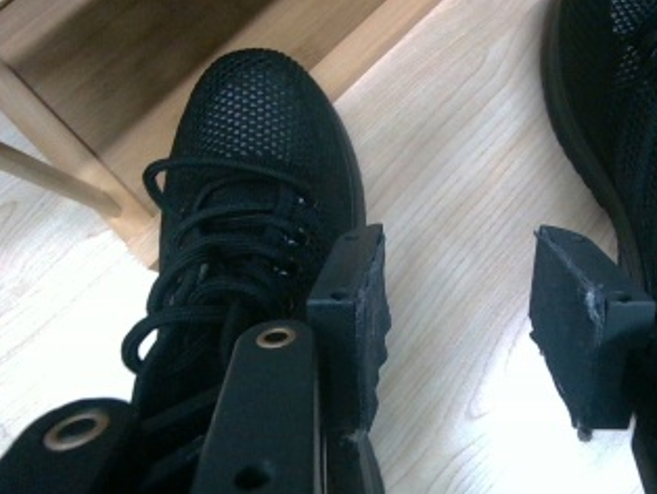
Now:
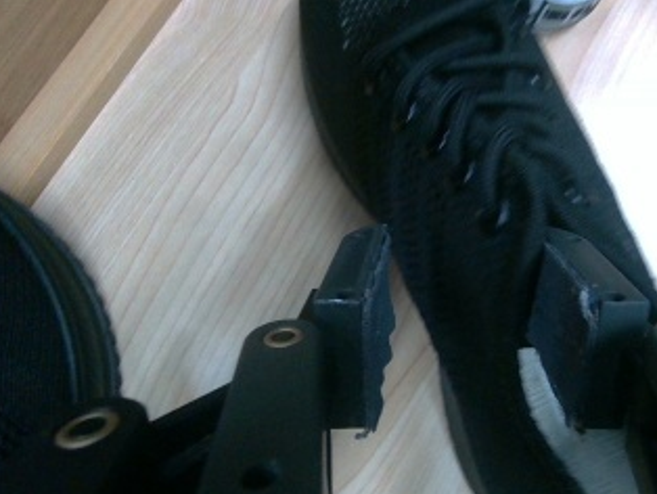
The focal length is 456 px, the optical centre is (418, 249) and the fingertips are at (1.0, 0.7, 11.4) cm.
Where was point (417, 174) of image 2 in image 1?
out of view
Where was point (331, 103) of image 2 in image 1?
[582, 72]
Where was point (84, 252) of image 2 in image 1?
[355, 151]
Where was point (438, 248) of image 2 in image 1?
out of view
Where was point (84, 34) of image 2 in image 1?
[386, 0]
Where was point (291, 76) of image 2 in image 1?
[530, 56]
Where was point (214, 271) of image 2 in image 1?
[447, 187]
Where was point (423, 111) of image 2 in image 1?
out of view
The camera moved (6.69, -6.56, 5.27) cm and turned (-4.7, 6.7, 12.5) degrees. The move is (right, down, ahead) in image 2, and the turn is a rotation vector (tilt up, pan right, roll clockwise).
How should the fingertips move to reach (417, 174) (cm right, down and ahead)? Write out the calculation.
Match in image 1: out of view, so can't triangulate
Depth by eye: about 11.9 cm
Right of the camera = (x - centre x) * depth / focal length = (417 - 418) * 11.9 / 456 = 0.0 cm
Down from the camera = (y - centre y) * depth / focal length = (174 - 249) * 11.9 / 456 = -2.0 cm
Offset = (right, down, depth) - fingertips = (0.0, -2.0, 11.9) - (1.0, 0.7, 11.4) = (-1.0, -2.7, 0.5) cm
Would the fingertips close on that exact spot? no
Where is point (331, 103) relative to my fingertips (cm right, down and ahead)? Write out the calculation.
Match in image 1: (582, 72)
Lens distortion: small
Without the rotation = (582, 72) rotated by (4.7, -6.7, -12.5) degrees = (483, 7)
Shift in x = 483 - 331 = 152 px
Pixels from centre = 483 - 418 = 65 px
Depth = (focal length * move right - pixels from centre * move ahead) / shift = (456 * 6.69 - 65 * 5.27) / 152 = (3050.64 - 342.55) / 152 = 2708.09 / 152 = 17.8 cm
Right of the camera = (x - centre x) * depth / focal length = (331 - 418) * 17.8 / 456 = -3.4 cm
Down from the camera = (y - centre y) * depth / focal length = (103 - 249) * 17.8 / 456 = -5.7 cm
Offset = (right, down, depth) - fingertips = (-3.4, -5.7, 17.8) - (1.0, 0.7, 11.4) = (-4.4, -6.4, 6.4) cm
Would the fingertips close on that exact spot? no
